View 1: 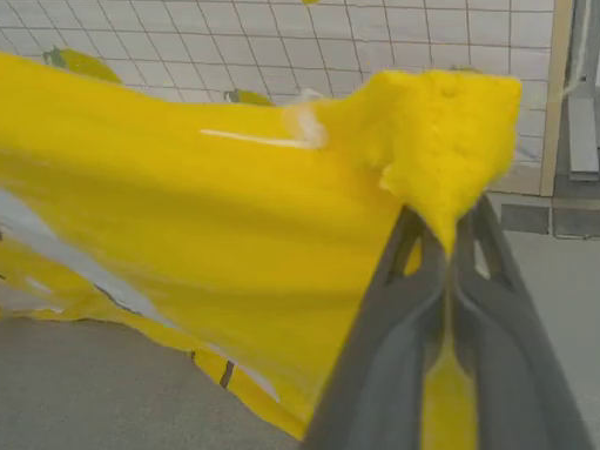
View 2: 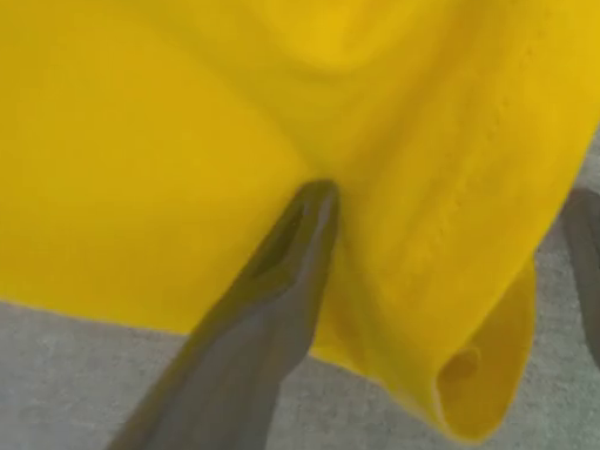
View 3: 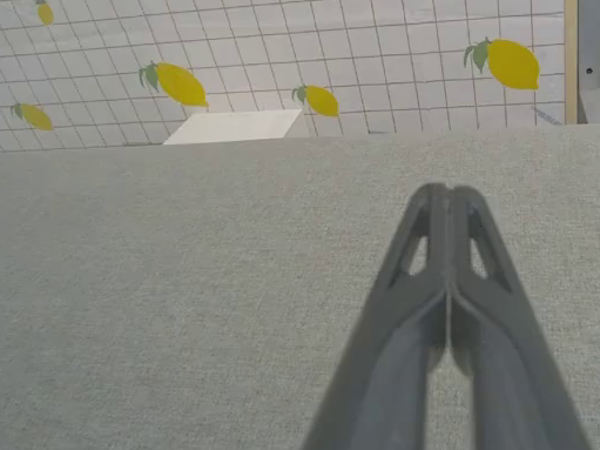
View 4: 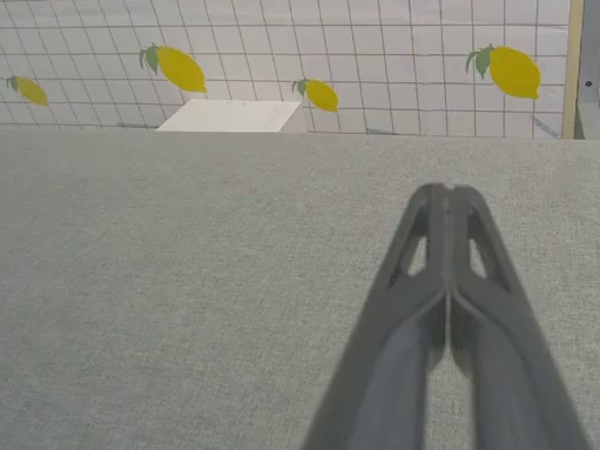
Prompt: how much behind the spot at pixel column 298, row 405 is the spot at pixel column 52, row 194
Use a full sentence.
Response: The additional distance from the camera to the spot at pixel column 52, row 194, beyond the spot at pixel column 298, row 405, is 19.9 centimetres.

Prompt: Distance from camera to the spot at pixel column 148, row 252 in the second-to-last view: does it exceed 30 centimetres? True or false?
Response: True.

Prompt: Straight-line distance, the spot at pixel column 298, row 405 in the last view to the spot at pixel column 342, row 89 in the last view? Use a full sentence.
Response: The vector from the spot at pixel column 298, row 405 in the last view to the spot at pixel column 342, row 89 in the last view has a length of 80.5 centimetres.

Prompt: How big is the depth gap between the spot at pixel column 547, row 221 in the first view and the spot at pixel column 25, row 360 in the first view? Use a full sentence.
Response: The range offset of the spot at pixel column 547, row 221 in the first view beyond the spot at pixel column 25, row 360 in the first view is 35.5 centimetres.

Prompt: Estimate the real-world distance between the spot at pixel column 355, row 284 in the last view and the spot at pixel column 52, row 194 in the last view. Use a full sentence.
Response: The spot at pixel column 355, row 284 in the last view and the spot at pixel column 52, row 194 in the last view sit about 26.2 centimetres from each other.

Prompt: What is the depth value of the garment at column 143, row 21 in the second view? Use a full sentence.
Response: As far as I can tell, the garment at column 143, row 21 in the second view is 9.4 centimetres from the camera.

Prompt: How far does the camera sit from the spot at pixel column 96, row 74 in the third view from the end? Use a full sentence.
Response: The distance from the camera to the spot at pixel column 96, row 74 in the third view from the end is 9.9 centimetres.

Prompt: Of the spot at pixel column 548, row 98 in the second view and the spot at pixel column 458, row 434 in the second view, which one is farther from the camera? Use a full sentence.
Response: As for the spot at pixel column 458, row 434 in the second view and the spot at pixel column 548, row 98 in the second view, the farther away is the spot at pixel column 458, row 434 in the second view.

